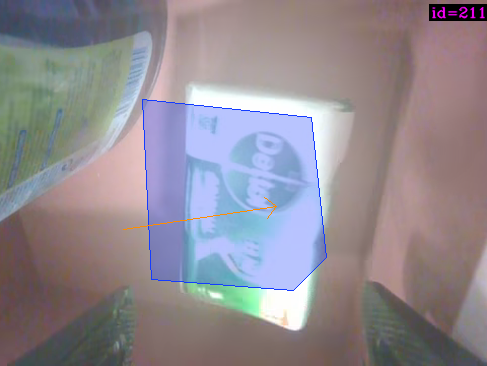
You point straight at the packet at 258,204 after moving 0.7 cm to the right and 1.3 cm up.
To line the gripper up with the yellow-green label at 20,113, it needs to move 5.0 cm to the left.
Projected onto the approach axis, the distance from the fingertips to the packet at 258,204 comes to 3.6 cm.
